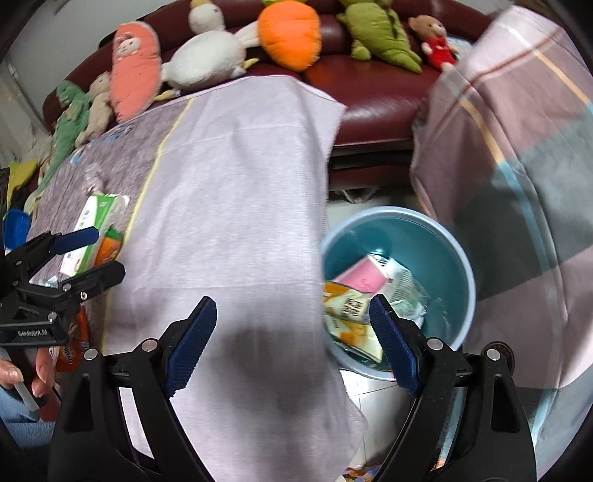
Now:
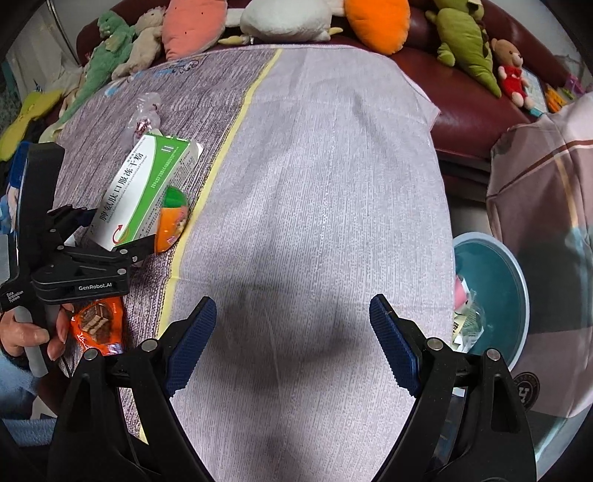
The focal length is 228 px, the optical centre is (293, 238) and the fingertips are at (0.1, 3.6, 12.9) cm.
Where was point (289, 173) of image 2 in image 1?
[175, 203]
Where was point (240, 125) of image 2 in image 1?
[152, 175]
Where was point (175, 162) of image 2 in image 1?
[107, 213]
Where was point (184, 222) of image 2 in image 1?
[116, 252]
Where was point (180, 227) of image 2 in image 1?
[113, 255]
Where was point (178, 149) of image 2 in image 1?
[109, 203]
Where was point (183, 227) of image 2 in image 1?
[115, 255]
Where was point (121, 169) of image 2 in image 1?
[77, 223]
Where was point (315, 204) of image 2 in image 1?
[188, 221]
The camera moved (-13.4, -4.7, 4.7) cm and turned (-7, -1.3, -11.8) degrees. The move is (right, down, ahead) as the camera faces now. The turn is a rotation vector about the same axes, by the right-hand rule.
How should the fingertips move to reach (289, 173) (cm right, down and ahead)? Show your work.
Match in image 1: (175, 203)
Lens distortion: too large to triangulate
Estimated depth ≈ 22.3 cm
Right of the camera ≈ -0.5 cm
Down from the camera ≈ -6.6 cm
From the fingertips = (right, down, depth) - fingertips = (-0.5, -6.6, 22.3) - (0.1, 3.6, 12.9) = (-0.6, -10.2, 9.4) cm
Would the fingertips close on that exact spot? no
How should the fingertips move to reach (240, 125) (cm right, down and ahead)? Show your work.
Match in image 1: (152, 175)
Lens distortion: too large to triangulate
Estimated depth ≈ 26.2 cm
Right of the camera ≈ -6.9 cm
Down from the camera ≈ -14.6 cm
From the fingertips = (right, down, depth) - fingertips = (-6.9, -14.6, 26.2) - (0.1, 3.6, 12.9) = (-7.0, -18.2, 13.3) cm
Would the fingertips close on that exact spot? no
